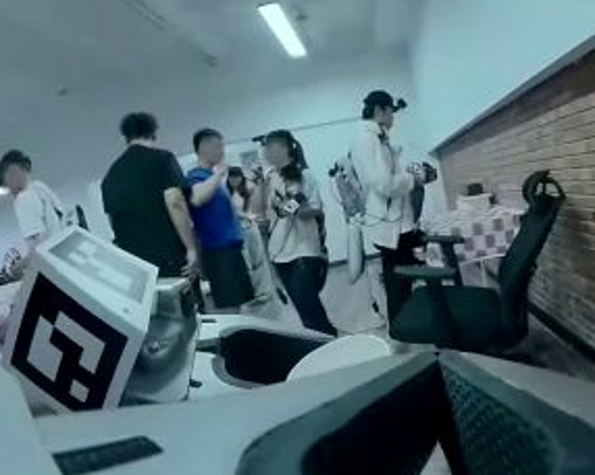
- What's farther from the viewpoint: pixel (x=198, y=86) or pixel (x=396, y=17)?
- Pixel (x=198, y=86) is more distant.
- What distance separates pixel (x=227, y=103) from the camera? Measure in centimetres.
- It's 461 cm away.
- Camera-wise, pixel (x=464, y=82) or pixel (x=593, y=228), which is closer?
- Pixel (x=593, y=228), it seems.
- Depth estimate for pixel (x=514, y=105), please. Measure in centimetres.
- I'd say 136 cm.
